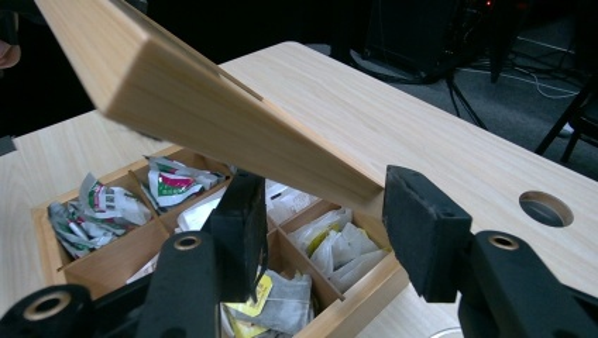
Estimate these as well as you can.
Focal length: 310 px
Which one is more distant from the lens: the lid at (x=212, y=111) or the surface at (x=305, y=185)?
The surface at (x=305, y=185), it's more distant.
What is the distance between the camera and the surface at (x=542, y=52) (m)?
Estimated at 1.864 m.
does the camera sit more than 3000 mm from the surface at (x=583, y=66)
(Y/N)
N.
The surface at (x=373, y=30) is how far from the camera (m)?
About 1.666 m from the camera.
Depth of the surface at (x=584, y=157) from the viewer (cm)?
124.3 cm from the camera.
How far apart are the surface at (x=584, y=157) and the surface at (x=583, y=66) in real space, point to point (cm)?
roughly 80.1 cm
